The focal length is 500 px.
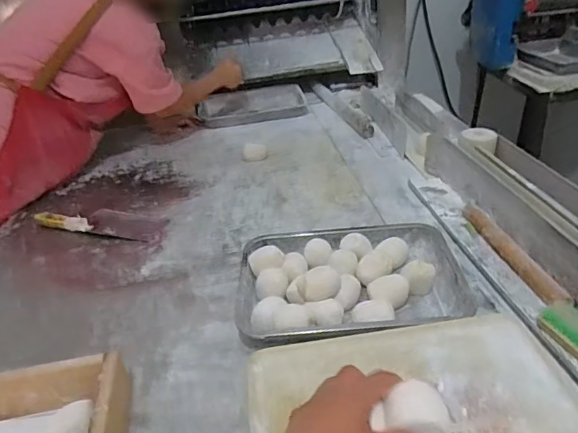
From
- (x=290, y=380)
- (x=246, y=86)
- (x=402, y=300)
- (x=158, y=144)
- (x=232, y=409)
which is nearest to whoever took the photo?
(x=290, y=380)

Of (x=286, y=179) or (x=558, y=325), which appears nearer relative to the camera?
(x=558, y=325)

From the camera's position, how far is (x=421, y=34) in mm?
2177

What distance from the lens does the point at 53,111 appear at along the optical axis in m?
1.221

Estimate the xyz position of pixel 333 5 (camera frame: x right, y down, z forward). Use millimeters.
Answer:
(165, -783, 1848)

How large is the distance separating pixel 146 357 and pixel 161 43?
2.917ft

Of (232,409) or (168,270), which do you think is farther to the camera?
(168,270)

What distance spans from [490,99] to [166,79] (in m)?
1.429

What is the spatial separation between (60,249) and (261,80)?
961 millimetres

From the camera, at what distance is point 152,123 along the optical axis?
163.9 cm

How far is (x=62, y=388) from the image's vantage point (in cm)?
66.2

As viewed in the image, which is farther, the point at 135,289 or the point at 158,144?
the point at 158,144

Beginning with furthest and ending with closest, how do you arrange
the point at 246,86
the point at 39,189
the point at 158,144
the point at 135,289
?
the point at 246,86
the point at 158,144
the point at 39,189
the point at 135,289

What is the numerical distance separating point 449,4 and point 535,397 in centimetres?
195.1

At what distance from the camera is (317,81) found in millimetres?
1841

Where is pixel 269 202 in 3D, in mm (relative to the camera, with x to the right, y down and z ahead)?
(-44, -32, 1144)

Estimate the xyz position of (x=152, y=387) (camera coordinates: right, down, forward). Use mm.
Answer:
(-192, 240, 698)

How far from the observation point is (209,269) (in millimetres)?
930

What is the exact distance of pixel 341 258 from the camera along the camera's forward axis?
85.4 centimetres

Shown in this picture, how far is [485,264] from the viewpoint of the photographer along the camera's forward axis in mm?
869

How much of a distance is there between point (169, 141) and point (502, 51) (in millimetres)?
1202

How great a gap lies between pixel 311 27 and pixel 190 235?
3.862ft

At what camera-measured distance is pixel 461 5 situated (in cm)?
207.4
